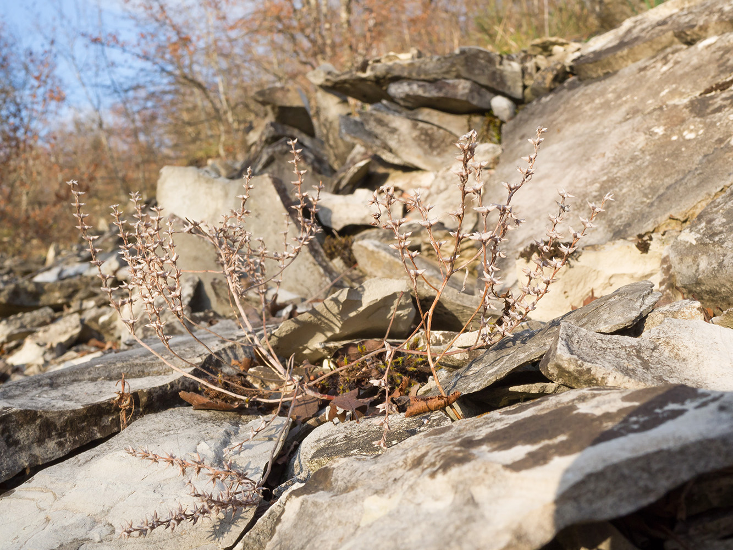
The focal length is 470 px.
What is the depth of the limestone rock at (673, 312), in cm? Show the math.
Edges: (644, 322), (703, 309)
Physical size ≈ 28.1 cm
Size in pixels = √((703 − 644)² + (322 − 309)²) = 60 px
Depth = focal length × physical size / size in pixels = 470 × 28.1 / 60 = 220.1 cm
